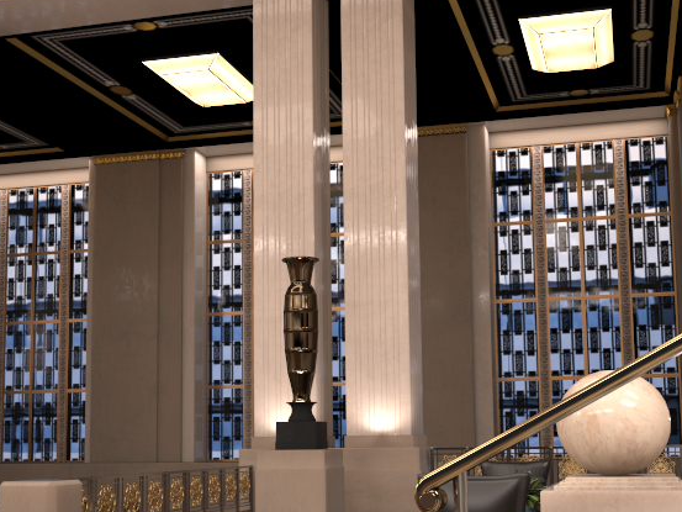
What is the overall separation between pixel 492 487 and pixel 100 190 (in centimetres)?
1525

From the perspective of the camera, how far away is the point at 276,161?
39.8 ft

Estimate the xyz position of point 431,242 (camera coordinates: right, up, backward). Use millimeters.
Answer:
(1520, 224, -18420)

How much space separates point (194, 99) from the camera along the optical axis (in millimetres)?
16944

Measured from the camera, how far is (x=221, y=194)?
20284 millimetres

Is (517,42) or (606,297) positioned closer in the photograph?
(517,42)

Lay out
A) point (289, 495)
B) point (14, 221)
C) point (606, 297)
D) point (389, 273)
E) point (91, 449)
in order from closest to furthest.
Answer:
point (289, 495) < point (389, 273) < point (606, 297) < point (91, 449) < point (14, 221)

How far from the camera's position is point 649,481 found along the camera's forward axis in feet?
15.0

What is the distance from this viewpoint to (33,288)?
21.0 m

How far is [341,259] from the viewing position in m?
19.5

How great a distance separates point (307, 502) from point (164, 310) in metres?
10.2

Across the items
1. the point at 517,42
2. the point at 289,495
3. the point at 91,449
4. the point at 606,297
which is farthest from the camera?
the point at 91,449

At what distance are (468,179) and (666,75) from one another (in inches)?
142

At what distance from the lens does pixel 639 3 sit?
1401cm

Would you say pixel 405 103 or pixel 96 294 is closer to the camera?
pixel 405 103

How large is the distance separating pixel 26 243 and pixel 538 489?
1527 centimetres

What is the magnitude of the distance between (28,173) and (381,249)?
11831 millimetres

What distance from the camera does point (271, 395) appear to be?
11.7 meters

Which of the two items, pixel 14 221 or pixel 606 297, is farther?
pixel 14 221

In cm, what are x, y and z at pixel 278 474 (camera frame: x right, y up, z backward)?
(-58, -201, -990)

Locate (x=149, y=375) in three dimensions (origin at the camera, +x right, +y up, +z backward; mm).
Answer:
(-3428, -2146, -19363)

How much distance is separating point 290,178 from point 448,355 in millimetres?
6899

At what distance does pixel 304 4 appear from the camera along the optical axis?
12.3m
